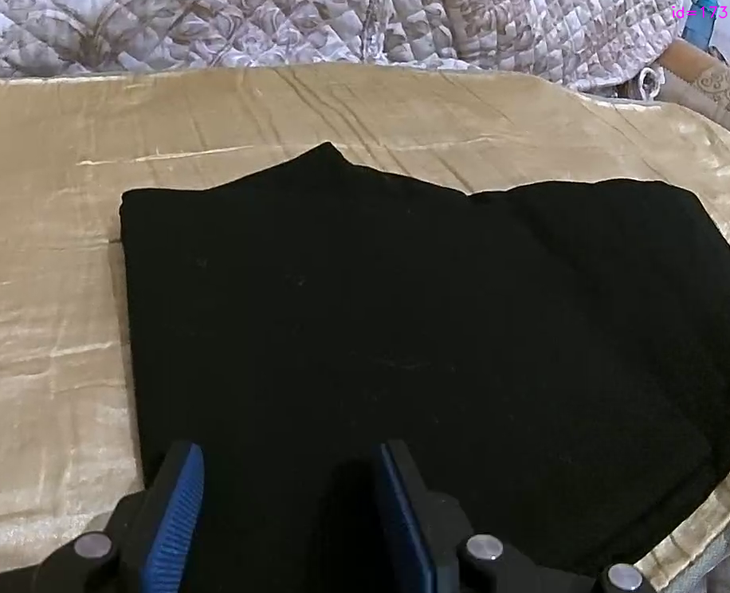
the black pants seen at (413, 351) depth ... 17 centimeters.
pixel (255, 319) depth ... 16 centimeters.
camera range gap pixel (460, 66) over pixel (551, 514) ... 44 centimeters.
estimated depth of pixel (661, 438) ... 17 centimeters.
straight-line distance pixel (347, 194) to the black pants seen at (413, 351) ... 9 centimeters.
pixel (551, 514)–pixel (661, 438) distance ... 7 centimeters.
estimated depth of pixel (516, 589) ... 7 centimeters.
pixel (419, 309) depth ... 18 centimeters.
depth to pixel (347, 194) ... 23 centimeters.
